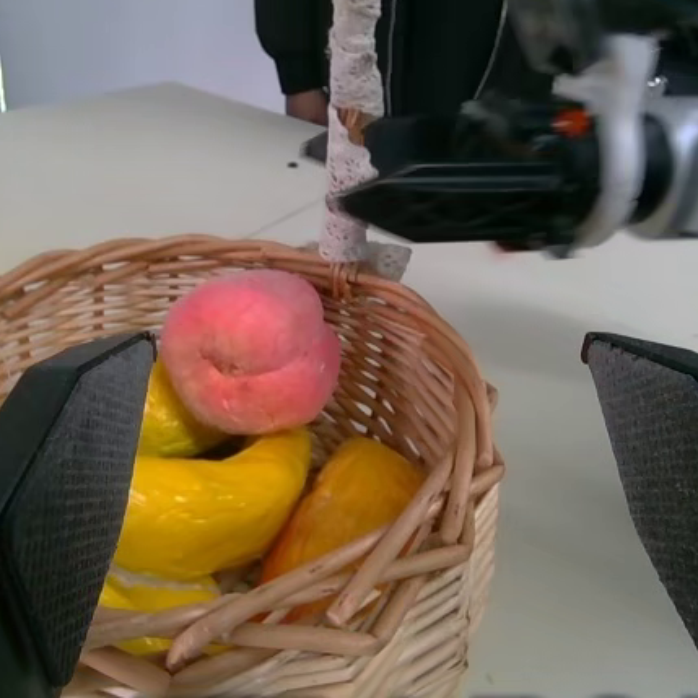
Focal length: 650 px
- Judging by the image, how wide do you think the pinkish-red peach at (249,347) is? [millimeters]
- I'd put it at 61 mm.
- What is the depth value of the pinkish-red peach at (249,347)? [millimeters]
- Depth: 221 mm.
